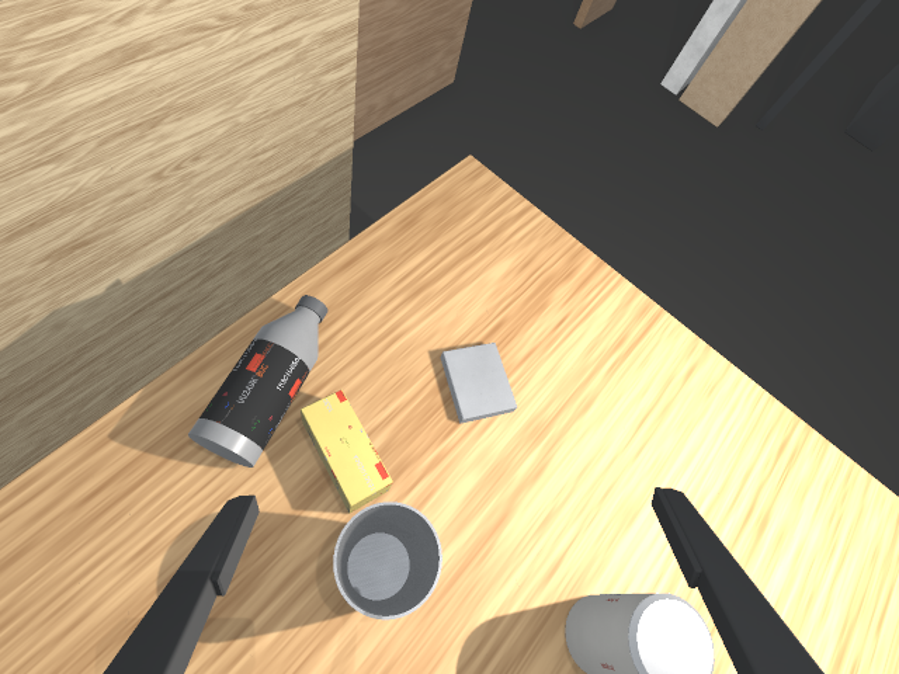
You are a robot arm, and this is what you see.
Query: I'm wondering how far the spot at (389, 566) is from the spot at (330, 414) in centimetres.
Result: Approx. 14.4 centimeters.
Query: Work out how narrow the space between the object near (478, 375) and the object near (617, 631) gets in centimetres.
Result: Approx. 18.6 centimeters.
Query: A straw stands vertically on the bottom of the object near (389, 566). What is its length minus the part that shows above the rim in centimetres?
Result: Approx. 9.5 centimeters.
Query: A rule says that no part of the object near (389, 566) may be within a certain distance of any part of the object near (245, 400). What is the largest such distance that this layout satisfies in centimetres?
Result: Approx. 10.3 centimeters.
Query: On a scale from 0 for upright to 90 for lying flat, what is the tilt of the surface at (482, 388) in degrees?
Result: Approx. 90°.
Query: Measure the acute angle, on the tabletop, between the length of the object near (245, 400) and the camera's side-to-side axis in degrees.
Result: Approx. 68°.
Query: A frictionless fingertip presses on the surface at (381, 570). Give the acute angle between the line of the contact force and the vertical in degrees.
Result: Approx. 0°.
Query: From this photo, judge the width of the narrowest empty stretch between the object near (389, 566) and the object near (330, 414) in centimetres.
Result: Approx. 1.6 centimeters.
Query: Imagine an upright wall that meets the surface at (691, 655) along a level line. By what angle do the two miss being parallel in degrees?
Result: Approx. 90°.
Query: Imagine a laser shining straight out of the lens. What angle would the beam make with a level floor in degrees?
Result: Approx. 61°.
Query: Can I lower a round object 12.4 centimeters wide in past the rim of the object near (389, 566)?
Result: No.
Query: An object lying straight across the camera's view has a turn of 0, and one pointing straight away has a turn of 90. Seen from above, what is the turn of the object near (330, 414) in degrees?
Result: Approx. 58°.
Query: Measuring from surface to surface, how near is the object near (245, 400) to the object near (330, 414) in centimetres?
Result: Approx. 1.3 centimeters.
